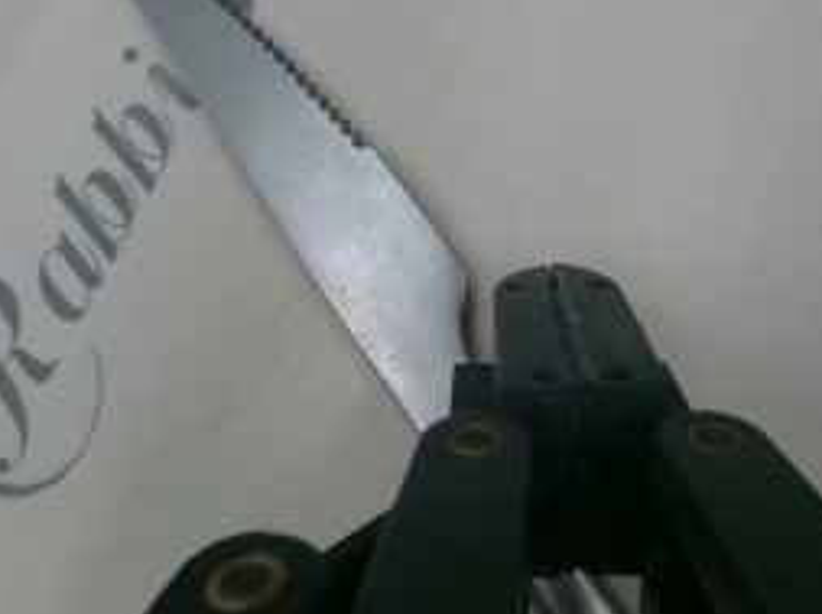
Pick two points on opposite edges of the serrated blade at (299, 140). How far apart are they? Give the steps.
Real size: about 1.9 cm
Edge pixels: (249, 175), (340, 113)
Apparent size = sqrt((340 - 249)^2 + (175 - 113)^2) = 110 px
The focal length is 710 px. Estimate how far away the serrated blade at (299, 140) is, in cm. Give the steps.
Depth = focal length * real size / apparent size = 710 * 1.9 / 110 = 12.3 cm
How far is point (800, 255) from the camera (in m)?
0.115
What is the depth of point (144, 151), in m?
0.126
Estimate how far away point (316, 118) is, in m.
0.124
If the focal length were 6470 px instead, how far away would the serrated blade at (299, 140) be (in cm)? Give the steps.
Depth = focal length * real size / apparent size = 6470 * 1.9 / 110 = 111.8 cm
